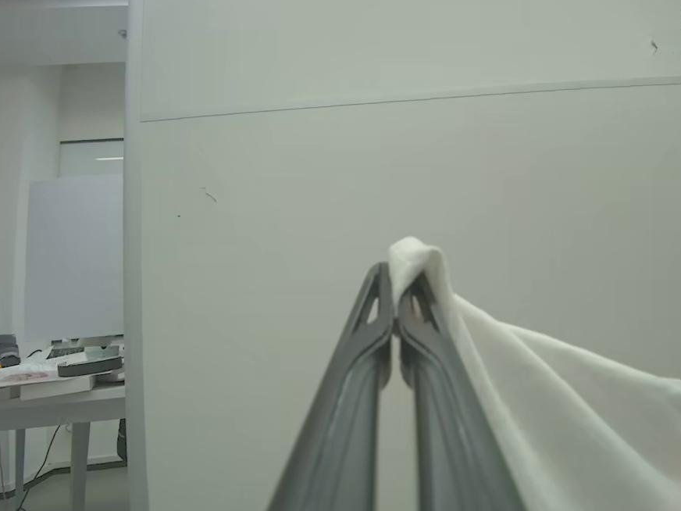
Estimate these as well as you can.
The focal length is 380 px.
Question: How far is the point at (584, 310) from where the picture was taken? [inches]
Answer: 20.8 inches

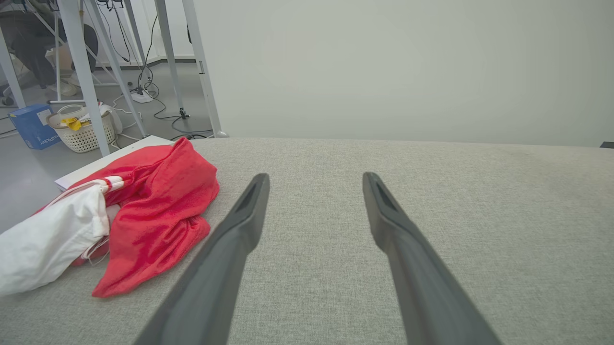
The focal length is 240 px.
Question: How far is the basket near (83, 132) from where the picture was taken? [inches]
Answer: 38.0 inches

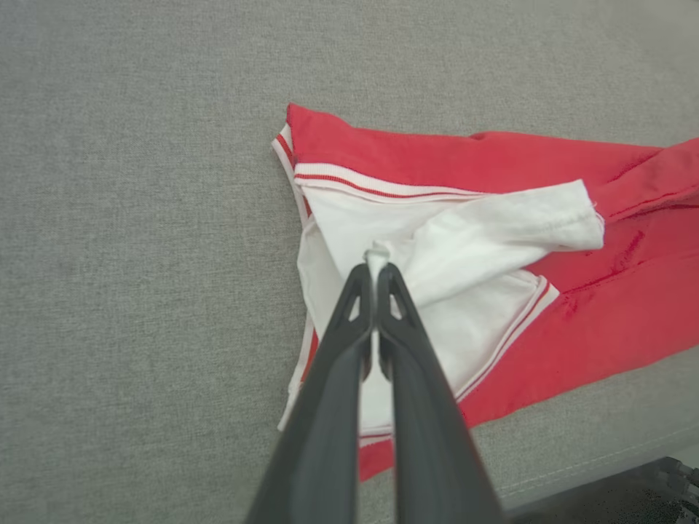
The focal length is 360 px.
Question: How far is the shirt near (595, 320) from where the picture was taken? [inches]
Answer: 8.0 inches

